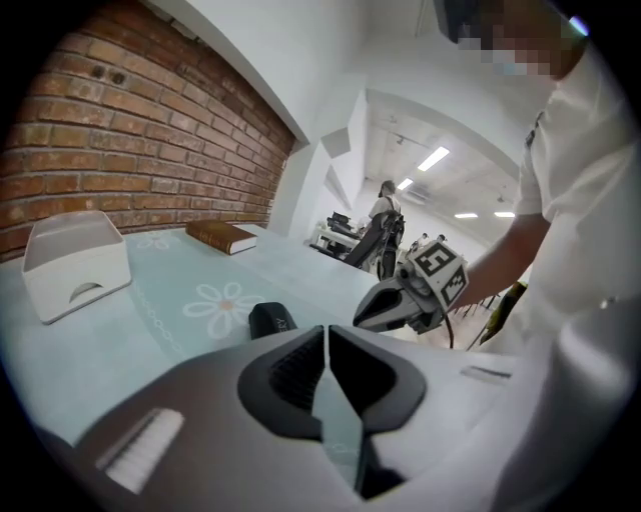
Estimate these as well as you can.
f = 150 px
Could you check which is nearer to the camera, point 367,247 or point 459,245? Point 367,247.
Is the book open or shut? The book is shut.
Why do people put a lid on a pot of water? A lid traps heat, so the water boils faster.
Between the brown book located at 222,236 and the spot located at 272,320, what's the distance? 37.1 cm.
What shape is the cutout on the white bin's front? It is roughly a half-moon shape.
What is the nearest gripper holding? Nothing.
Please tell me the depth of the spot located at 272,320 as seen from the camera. 19.3 cm.
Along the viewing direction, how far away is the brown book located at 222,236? 42.5 cm.
